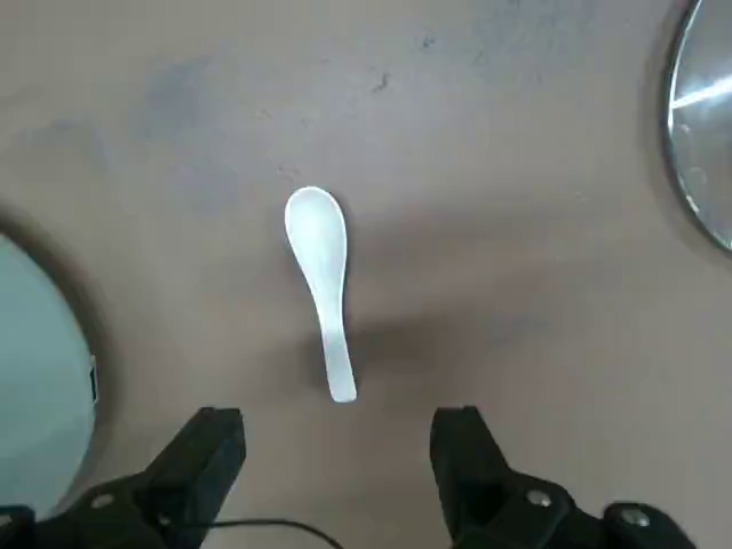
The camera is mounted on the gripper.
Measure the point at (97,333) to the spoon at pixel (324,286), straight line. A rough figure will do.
16 cm
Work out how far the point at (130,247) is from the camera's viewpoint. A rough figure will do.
28 cm
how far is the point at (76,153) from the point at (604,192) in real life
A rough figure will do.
33 cm
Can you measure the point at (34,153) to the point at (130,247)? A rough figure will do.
8 cm
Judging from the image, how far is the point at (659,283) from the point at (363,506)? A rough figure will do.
26 cm
